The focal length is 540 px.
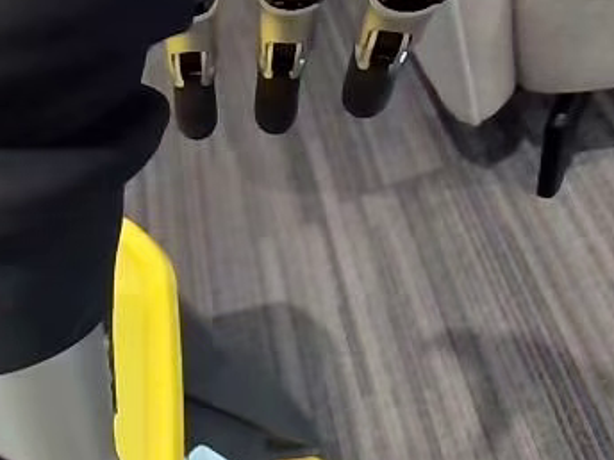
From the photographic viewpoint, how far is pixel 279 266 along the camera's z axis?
739mm

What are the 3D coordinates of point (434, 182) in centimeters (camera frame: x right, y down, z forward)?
(15.7, -6.0, 73.1)

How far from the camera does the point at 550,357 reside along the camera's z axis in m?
0.600

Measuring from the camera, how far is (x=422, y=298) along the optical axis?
0.664 m

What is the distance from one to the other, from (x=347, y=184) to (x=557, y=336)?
11.96 inches

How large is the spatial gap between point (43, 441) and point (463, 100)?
55.5 cm

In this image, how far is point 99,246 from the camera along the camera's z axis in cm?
5.5

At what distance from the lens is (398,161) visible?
2.499 feet

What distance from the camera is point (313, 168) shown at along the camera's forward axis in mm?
798

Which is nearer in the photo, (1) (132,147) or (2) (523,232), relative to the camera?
(1) (132,147)

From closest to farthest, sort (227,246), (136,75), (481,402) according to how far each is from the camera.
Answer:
1. (136,75)
2. (481,402)
3. (227,246)

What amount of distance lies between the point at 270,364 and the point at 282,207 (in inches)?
8.90

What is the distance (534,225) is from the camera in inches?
26.37

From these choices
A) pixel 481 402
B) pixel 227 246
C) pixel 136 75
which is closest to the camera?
pixel 136 75

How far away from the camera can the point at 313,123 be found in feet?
2.743

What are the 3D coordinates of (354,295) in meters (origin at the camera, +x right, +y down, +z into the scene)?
(0.055, 0.080, 0.687)

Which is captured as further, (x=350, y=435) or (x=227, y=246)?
(x=227, y=246)

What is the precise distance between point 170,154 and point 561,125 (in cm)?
56.5

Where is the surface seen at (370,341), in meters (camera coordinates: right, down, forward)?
(0.070, 0.129, 0.655)

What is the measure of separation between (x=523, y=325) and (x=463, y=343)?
0.202 ft

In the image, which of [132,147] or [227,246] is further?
[227,246]

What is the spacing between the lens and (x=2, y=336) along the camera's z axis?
5.0 centimetres

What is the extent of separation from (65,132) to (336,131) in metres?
0.783
